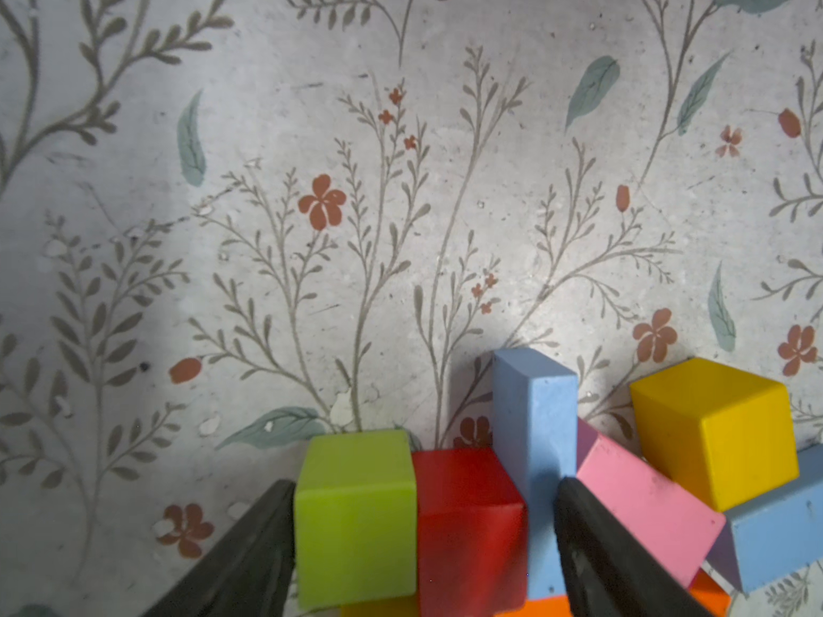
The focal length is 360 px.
The arm brings its fingertips to the upright blue bar at (535, 410) by translating the gripper 1 inch right, 1 inch up and 0 inches forward.
The z-distance from the camera to the red cube at (467, 520) is 3 inches.
Straight-line range from the fingertips to the green cube at (355, 514): 1 inch.
